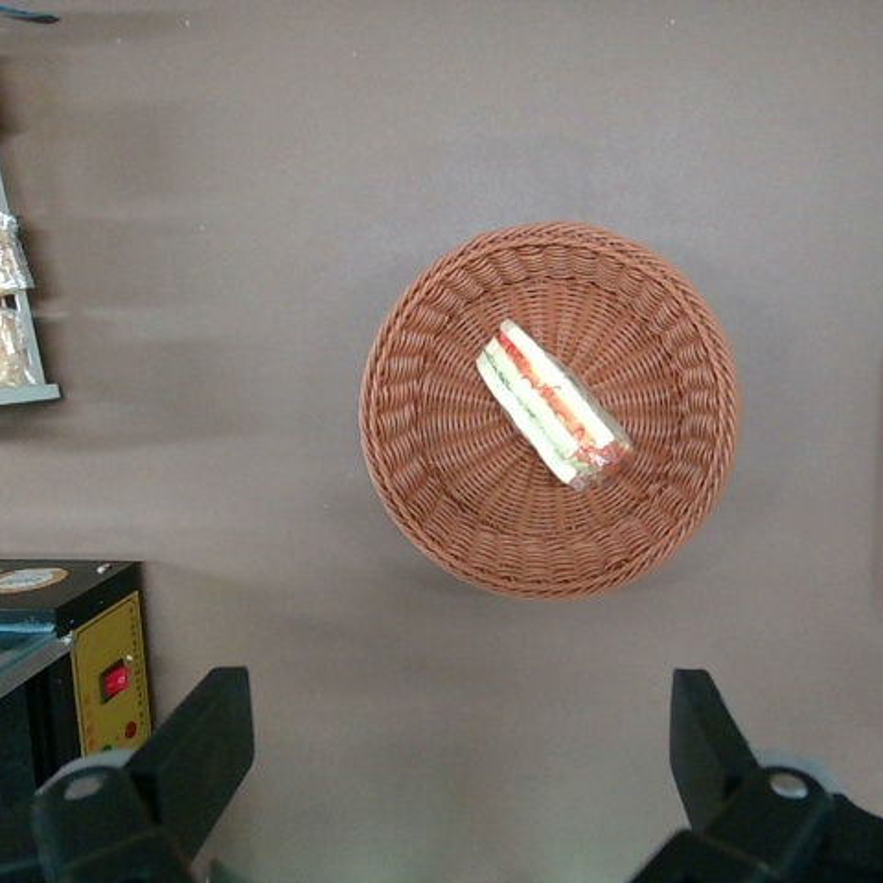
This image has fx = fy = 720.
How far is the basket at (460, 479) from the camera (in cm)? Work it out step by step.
Physical size ~ 29.1 cm
Opposite edges: (549, 223), (549, 598)
Apparent size = 598 - 223 = 375 px
Distance from the camera = focal length * physical size / apparent size = 720 * 29.1 / 375 = 55.9 cm
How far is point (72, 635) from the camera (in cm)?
54.6
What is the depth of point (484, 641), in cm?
64.2
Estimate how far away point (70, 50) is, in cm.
57.2
